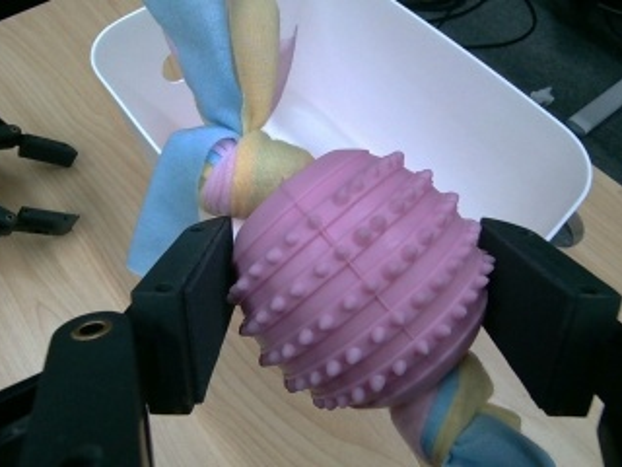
Which is further off, pixel (x=603, y=35) or pixel (x=300, y=294)?
Answer: The farther one is pixel (x=603, y=35).
Estimate how far pixel (x=414, y=355) lies from pixel (x=448, y=69) in the physical scene. (Unit: centimeters)
Answer: The distance is about 24.9 centimeters.
Give me the range from the camera to the pink studded ball near (x=356, y=271). (Unit: centimeters)
Write 'NOT_FOUND' for anything that's not in the picture.
Answer: Estimated at 7.8 centimeters.
